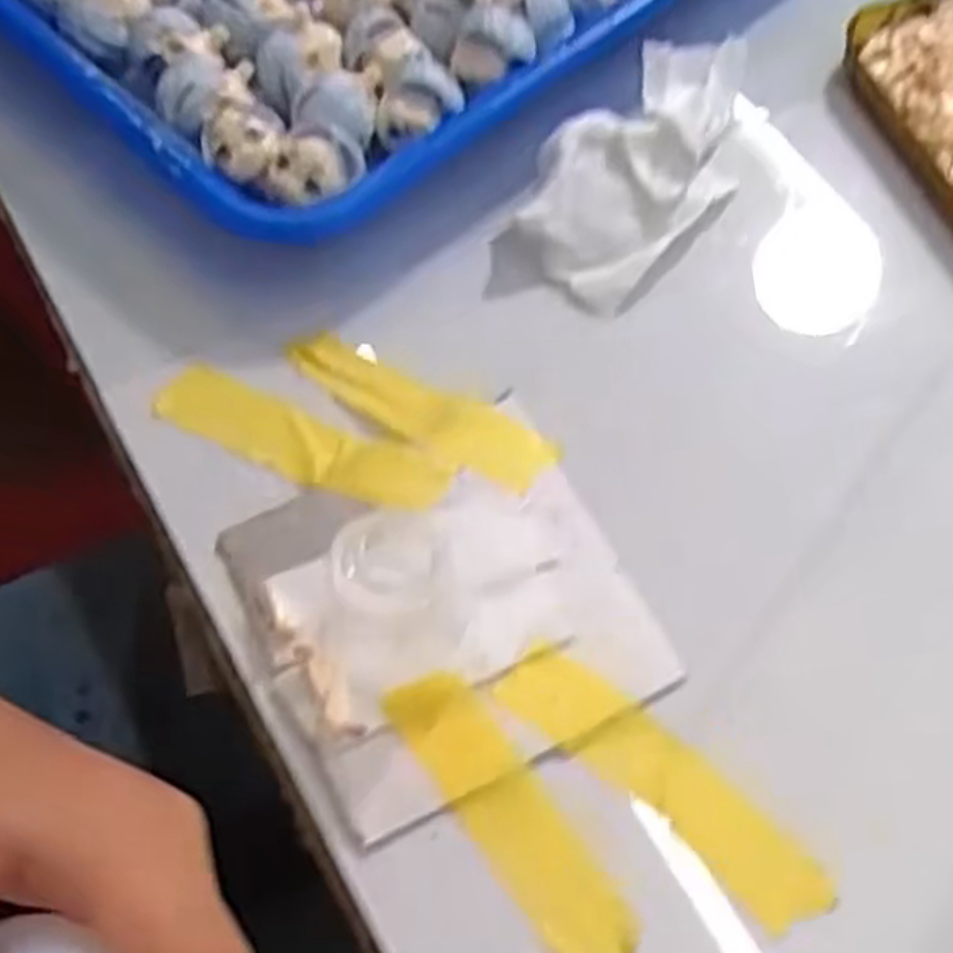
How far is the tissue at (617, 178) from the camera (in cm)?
34.5
